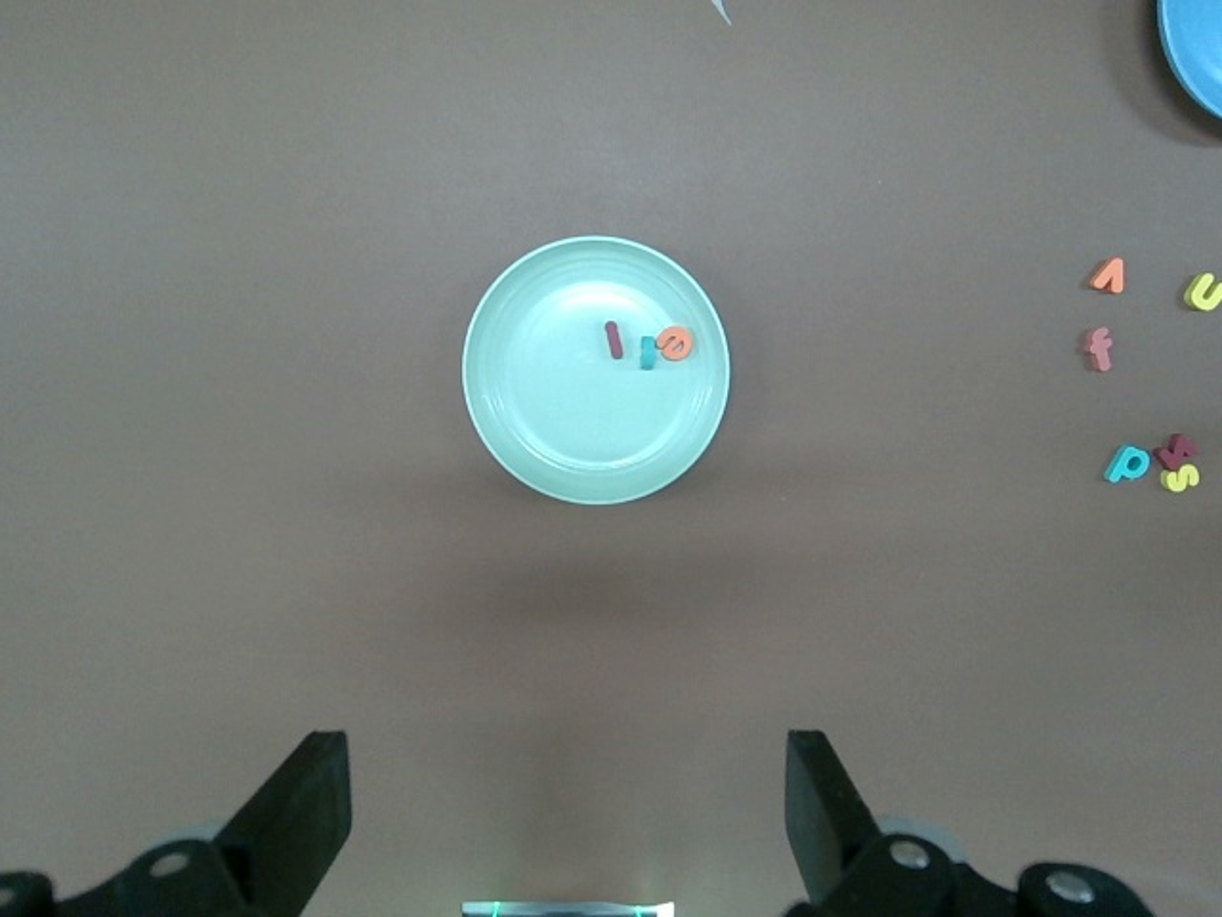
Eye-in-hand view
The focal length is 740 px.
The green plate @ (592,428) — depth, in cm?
57.3 cm
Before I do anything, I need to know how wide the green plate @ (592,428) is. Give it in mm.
197 mm
